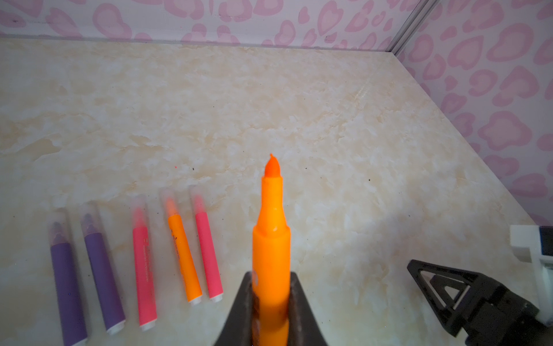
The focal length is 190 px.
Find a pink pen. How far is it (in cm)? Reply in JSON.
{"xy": [202, 222], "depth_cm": 24.8}
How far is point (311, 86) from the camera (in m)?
0.45
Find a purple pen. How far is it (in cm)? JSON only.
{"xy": [72, 319], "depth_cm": 17.9}
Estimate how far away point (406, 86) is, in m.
0.55
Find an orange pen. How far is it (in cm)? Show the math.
Location: (271, 229)
Endpoints: (252, 249), (290, 250)
Apparent size = sqrt((290 - 252)^2 + (250 - 249)^2) = 38 px
True size: about 1.4 cm
Distance = focal length * true size / apparent size = 190 * 1.4 / 38 = 7.0 cm
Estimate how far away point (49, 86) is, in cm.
29.7
